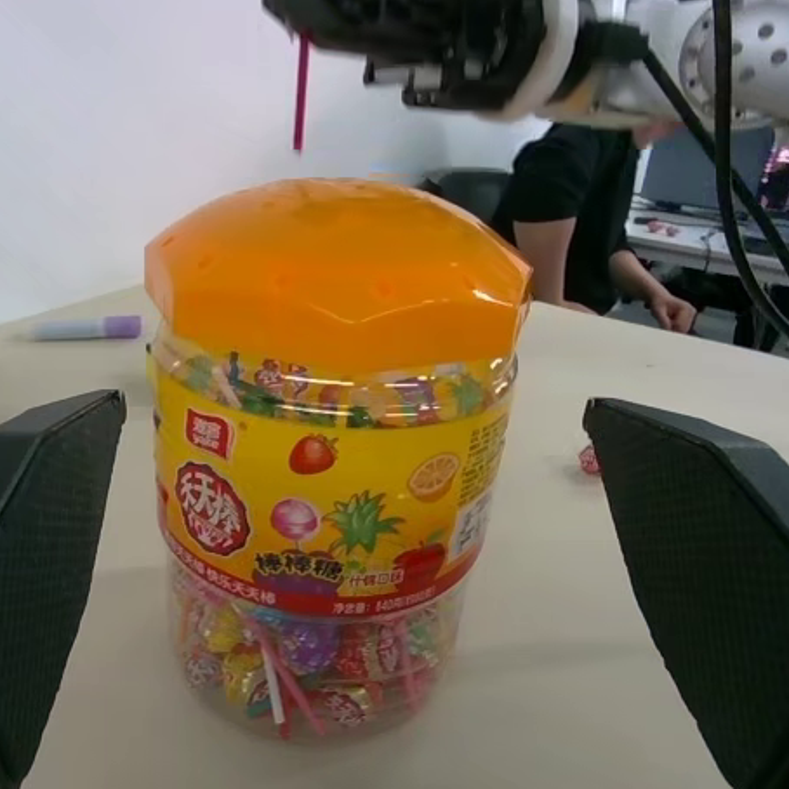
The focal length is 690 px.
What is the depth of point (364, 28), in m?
0.23
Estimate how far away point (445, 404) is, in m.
0.18
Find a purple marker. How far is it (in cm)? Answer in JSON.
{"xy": [113, 327], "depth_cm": 59.3}
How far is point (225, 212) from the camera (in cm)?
20.7
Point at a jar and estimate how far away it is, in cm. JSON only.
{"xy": [334, 364], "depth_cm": 17.5}
